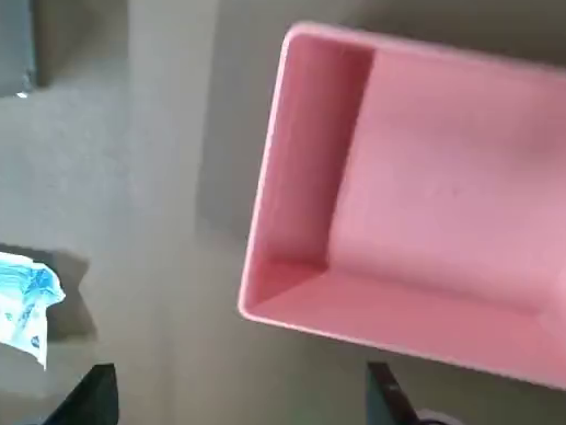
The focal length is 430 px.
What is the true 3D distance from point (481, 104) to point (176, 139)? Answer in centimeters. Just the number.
29.3
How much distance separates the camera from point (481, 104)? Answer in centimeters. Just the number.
38.7
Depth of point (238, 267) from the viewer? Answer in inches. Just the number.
18.9
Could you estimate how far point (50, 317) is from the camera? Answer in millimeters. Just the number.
538
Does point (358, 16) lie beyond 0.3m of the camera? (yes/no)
Yes
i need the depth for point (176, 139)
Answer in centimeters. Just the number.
43.5
